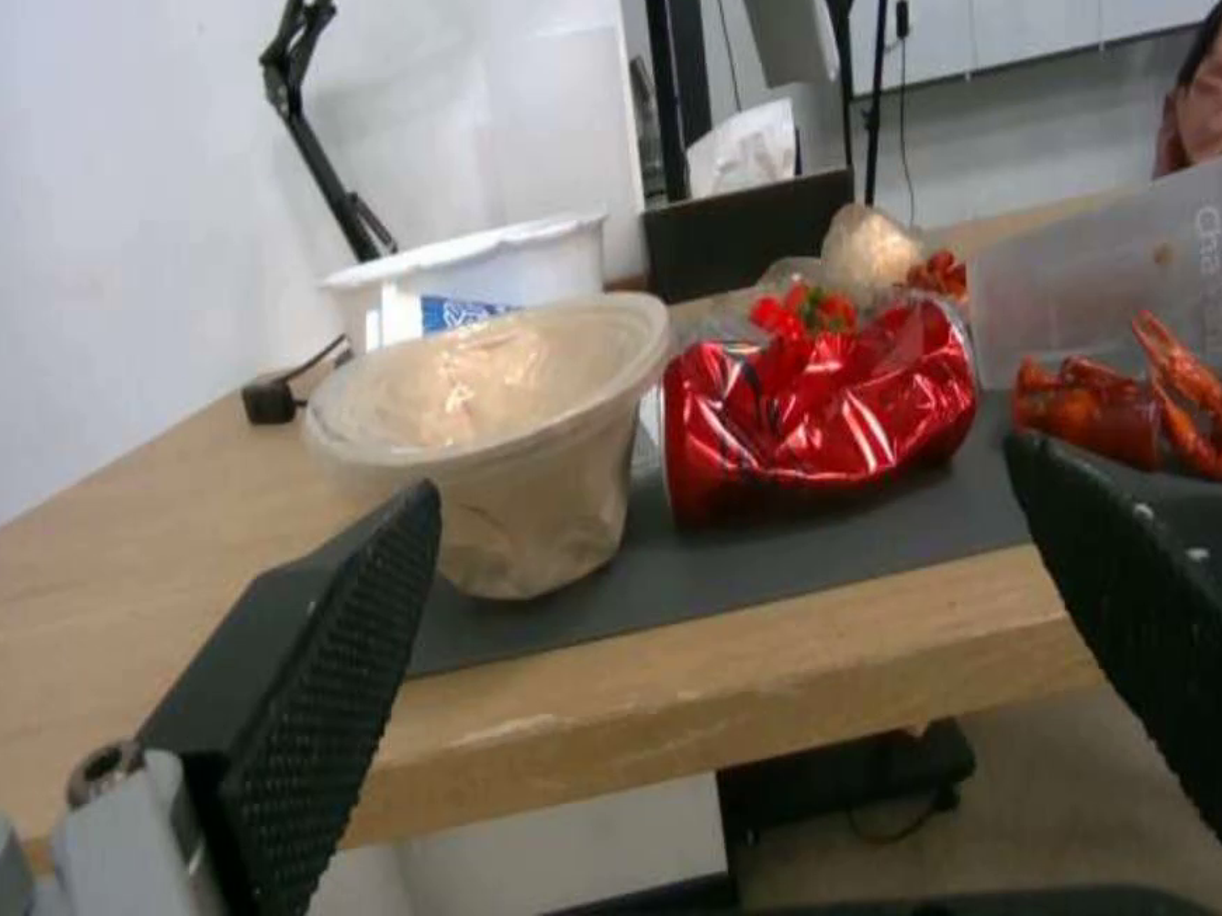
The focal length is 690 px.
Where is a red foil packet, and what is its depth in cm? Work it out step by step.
Position in the image: (789, 422)
Edges: (665, 442), (974, 378)
Size in the image = sqrt((974 - 665)^2 + (442 - 378)^2) = 316 px
Physical size ≈ 12.3 cm
Distance = focal length * physical size / size in the image = 690 * 12.3 / 316 = 26.9 cm
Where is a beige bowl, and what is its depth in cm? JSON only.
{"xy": [476, 399], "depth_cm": 34.9}
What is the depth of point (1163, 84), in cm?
285.1
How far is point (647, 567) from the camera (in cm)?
26.3
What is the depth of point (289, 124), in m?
0.69
